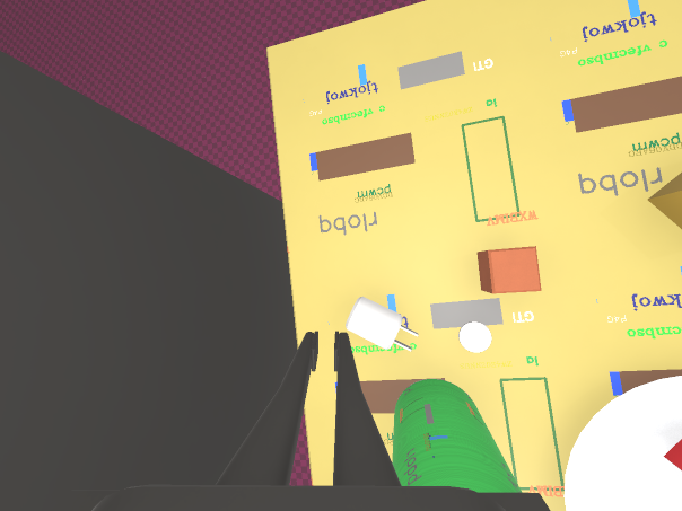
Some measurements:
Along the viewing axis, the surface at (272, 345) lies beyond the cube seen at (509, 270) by 49.2 centimetres.
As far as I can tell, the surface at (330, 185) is 24.9 centimetres from the camera.
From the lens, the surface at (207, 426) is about 44.1 centimetres away.
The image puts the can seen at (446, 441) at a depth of 14.2 centimetres.
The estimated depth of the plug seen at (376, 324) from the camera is 20.8 centimetres.
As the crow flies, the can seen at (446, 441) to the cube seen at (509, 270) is 11.5 centimetres.
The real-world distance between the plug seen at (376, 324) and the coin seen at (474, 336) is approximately 8.0 centimetres.
